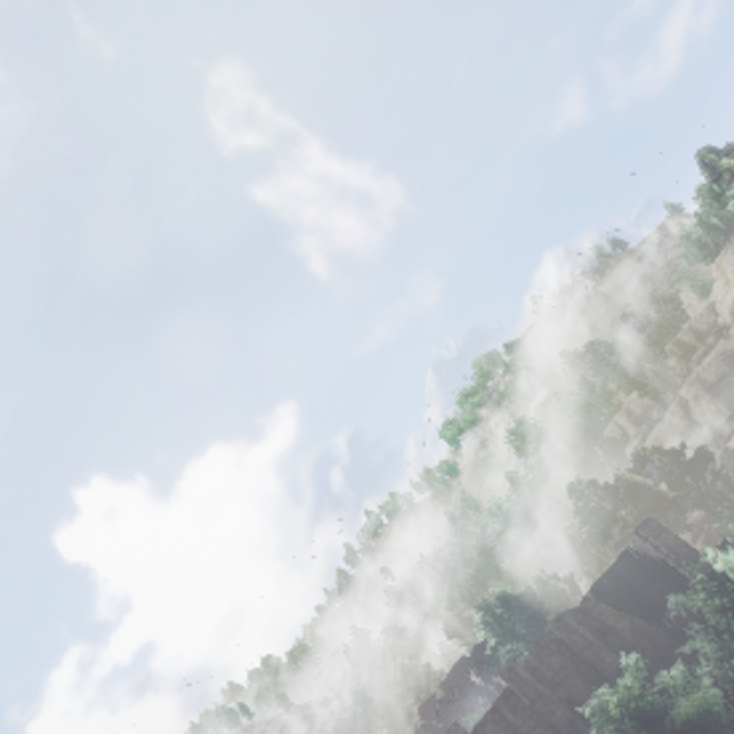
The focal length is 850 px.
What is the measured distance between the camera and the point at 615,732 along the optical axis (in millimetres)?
45076

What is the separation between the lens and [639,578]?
222ft

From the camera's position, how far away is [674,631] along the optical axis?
5687cm

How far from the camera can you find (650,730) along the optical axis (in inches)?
1838

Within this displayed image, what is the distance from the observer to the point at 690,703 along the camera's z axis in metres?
46.1

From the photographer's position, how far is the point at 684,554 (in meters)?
63.1

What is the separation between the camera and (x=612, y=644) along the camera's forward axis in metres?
56.6

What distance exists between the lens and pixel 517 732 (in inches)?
2157

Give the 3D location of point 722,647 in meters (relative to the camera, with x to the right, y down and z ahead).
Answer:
(16.61, 13.50, 48.62)

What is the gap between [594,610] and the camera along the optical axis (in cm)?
5749
